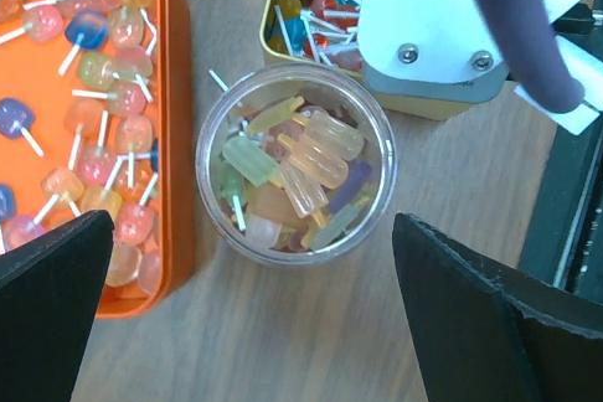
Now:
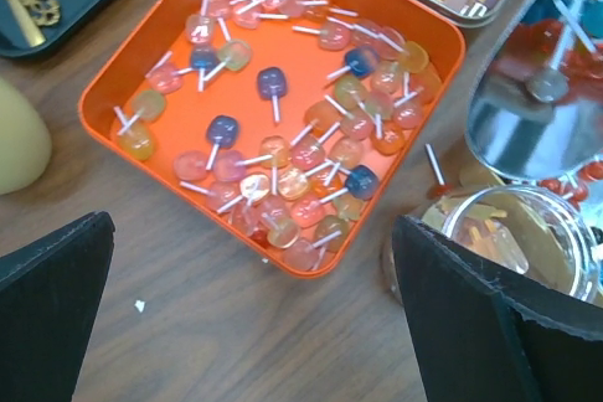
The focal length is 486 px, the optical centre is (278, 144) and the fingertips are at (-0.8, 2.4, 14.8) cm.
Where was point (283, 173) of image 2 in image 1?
[86, 202]
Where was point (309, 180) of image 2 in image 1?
[115, 191]
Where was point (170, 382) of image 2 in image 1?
out of view
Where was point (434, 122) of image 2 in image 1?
[205, 41]
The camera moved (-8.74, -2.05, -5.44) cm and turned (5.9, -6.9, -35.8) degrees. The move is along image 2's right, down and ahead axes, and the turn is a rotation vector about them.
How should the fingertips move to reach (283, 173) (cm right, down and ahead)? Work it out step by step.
Same point in image 1: (86, 202)
Lens distortion: small
Without the rotation = (86, 202) rotated by (-5.9, 6.9, 35.8) degrees = (134, 144)
Shift in x = 134 − 283 = -149 px
Pixels from centre = 134 − 278 = -144 px
Depth = (focal length × move right − pixels from centre × move ahead) / shift = (486 × (-8.74) − (-144) × (-5.44)) / (-149) = (-4247.64 − 783.36) / (-149) = -5031 / (-149) = 33.8 cm
Right of the camera = (x − centre x) × depth / focal length = (283 − 278) × 33.8 / 486 = 0.3 cm
Down from the camera = (y − centre y) × depth / focal length = (173 − 144) × 33.8 / 486 = 2.0 cm
From the fingertips = (right, down, depth) − fingertips = (0.3, 2.0, 33.8) − (-0.8, 2.4, 14.8) = (1.1, -0.4, 19.0) cm
Would closing now pinch that exact spot? no
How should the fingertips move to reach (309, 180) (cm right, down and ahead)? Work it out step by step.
Same point in image 1: (115, 191)
Lens distortion: small
Without the rotation = (115, 191) rotated by (-5.9, 6.9, 35.8) degrees = (162, 152)
Shift in x = 162 − 309 = -147 px
Pixels from centre = 162 − 278 = -116 px
Depth = (focal length × move right − pixels from centre × move ahead) / shift = (486 × (-8.74) − (-116) × (-5.44)) / (-147) = (-4247.64 − 631.04) / (-147) = -4878.68 / (-147) = 33.2 cm
Right of the camera = (x − centre x) × depth / focal length = (309 − 278) × 33.2 / 486 = 2.1 cm
Down from the camera = (y − centre y) × depth / focal length = (180 − 144) × 33.2 / 486 = 2.5 cm
From the fingertips = (right, down, depth) − fingertips = (2.1, 2.5, 33.2) − (-0.8, 2.4, 14.8) = (2.9, 0.1, 18.4) cm
Would closing now pinch that exact spot? no
